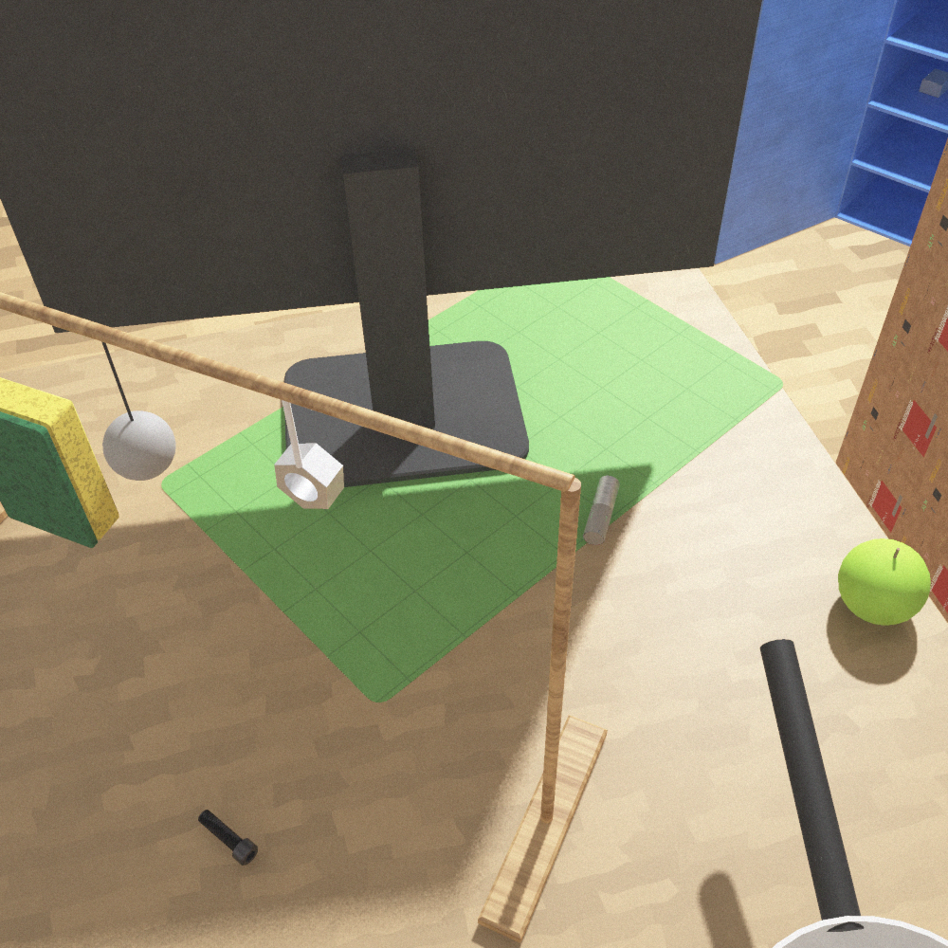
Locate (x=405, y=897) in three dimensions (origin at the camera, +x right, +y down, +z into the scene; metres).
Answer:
(-0.045, 0.279, 0.695)

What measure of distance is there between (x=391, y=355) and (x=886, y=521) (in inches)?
34.68

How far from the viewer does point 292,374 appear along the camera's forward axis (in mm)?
1023

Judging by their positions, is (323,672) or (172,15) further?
(323,672)

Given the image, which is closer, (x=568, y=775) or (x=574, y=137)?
(x=568, y=775)

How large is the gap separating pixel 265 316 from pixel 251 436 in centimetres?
131.9

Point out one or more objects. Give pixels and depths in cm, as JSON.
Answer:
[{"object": "sponge", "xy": [50, 467], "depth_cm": 61.1}, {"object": "ball", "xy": [138, 446], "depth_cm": 58.2}]

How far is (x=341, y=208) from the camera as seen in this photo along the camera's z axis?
81.9 cm

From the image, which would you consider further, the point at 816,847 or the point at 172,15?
the point at 172,15

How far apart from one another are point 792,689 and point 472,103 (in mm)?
465

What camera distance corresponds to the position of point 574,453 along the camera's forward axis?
959mm

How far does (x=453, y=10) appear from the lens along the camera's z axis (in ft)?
2.354

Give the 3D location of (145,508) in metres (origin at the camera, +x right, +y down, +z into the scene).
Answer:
(-0.288, 0.030, 0.926)

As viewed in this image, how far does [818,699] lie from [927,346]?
676mm

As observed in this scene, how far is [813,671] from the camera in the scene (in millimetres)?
803

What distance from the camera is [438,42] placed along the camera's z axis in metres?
0.732

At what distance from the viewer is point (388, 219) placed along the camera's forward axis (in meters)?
0.801

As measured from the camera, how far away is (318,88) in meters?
0.745
